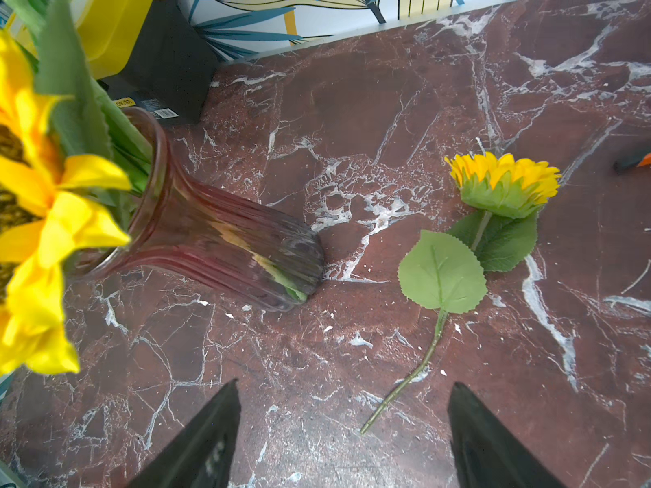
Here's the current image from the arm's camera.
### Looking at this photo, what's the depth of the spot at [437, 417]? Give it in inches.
About 9.7 in.

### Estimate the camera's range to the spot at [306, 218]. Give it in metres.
It's roughly 0.360 m from the lens.

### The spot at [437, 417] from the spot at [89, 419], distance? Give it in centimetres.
Around 49.9 cm.

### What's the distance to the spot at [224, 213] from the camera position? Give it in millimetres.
It's 213 mm away.

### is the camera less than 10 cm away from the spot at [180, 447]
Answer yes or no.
Yes.

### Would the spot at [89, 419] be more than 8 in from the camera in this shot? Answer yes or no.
Yes.

